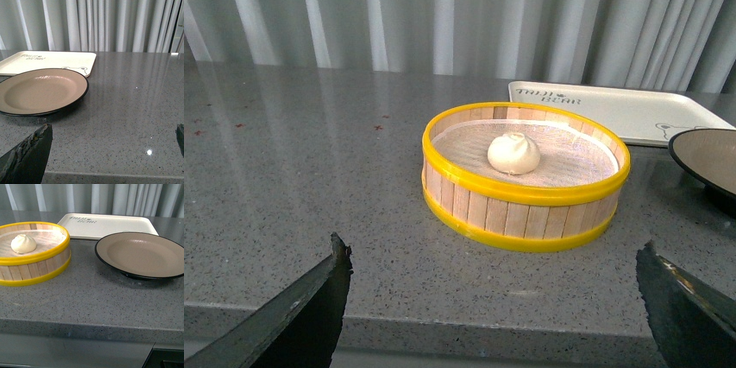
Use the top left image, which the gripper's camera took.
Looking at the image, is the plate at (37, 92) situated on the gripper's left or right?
Left, as far as I can tell.

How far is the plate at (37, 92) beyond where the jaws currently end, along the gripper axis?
26.6 cm along the approach axis.

